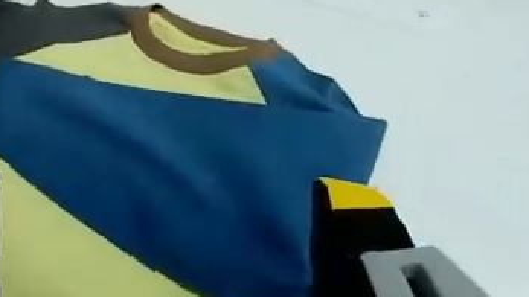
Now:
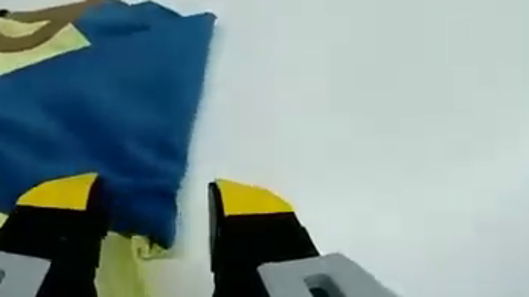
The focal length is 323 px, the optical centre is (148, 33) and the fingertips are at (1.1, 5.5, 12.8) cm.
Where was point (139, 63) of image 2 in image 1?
[316, 152]
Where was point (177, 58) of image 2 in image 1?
[351, 162]
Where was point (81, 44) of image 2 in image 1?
[255, 99]
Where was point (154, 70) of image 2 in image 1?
[329, 167]
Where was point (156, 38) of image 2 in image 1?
[334, 129]
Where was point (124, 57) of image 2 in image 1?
[299, 136]
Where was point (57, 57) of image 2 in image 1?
[225, 101]
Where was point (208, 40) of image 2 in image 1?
[378, 153]
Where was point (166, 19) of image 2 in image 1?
[345, 108]
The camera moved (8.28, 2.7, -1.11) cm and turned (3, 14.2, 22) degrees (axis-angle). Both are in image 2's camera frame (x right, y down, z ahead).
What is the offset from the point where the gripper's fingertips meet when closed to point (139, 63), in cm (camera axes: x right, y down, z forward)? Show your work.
In image 1: (316, 152)
Lens distortion: too large to triangulate
Depth by eye ≈ 19.9 cm
Right of the camera = (x − centre x) × depth ÷ focal length = (139 − 148) × 19.9 ÷ 323 = -0.6 cm
Down from the camera = (y − centre y) × depth ÷ focal length = (63 − 33) × 19.9 ÷ 323 = 1.8 cm
From the fingertips = (right, down, depth) − fingertips = (-0.6, 1.8, 19.9) − (1.1, 5.5, 12.8) = (-1.7, -3.7, 7.1) cm
If I closed now, would that point be between the fingertips? no
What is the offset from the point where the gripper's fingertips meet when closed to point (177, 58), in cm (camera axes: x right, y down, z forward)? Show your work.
In image 1: (351, 162)
Lens distortion: too large to triangulate
Depth by eye ≈ 19.1 cm
Right of the camera = (x − centre x) × depth ÷ focal length = (177 − 148) × 19.1 ÷ 323 = 1.7 cm
Down from the camera = (y − centre y) × depth ÷ focal length = (58 − 33) × 19.1 ÷ 323 = 1.5 cm
From the fingertips = (right, down, depth) − fingertips = (1.7, 1.5, 19.1) − (1.1, 5.5, 12.8) = (0.6, -4.0, 6.3) cm
If I closed now, would that point be between the fingertips? no
